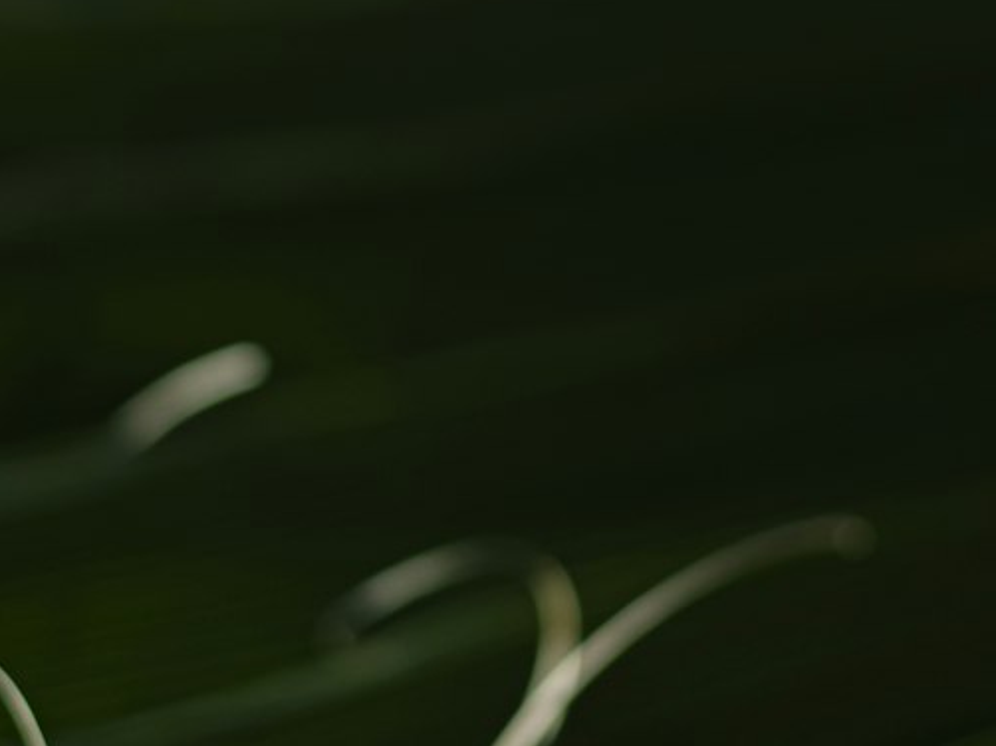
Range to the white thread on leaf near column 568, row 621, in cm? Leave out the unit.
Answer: 27.1
